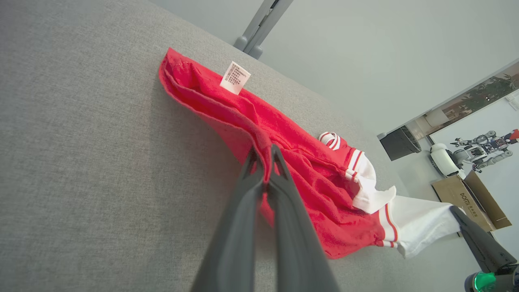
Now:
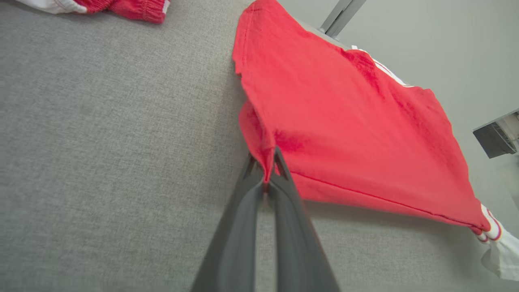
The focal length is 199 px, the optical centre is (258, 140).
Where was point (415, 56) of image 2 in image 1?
[333, 69]
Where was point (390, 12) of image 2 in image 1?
[307, 26]
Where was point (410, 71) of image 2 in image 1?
[329, 82]
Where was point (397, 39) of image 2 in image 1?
[315, 52]
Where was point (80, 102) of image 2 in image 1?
out of view
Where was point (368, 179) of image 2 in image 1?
hidden
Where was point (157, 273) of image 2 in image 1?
out of view
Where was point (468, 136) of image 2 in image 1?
[371, 146]
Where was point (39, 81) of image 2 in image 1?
out of view
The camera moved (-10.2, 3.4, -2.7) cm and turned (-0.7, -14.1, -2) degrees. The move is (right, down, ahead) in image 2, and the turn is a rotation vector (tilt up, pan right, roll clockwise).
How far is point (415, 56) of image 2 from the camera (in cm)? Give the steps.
Match in image 1: (333, 69)
Lens distortion: too large to triangulate
Depth by eye ≈ 78.5 cm
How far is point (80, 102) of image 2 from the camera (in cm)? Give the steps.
Match in image 1: out of view, so can't triangulate
Depth by eye ≈ 14.3 cm
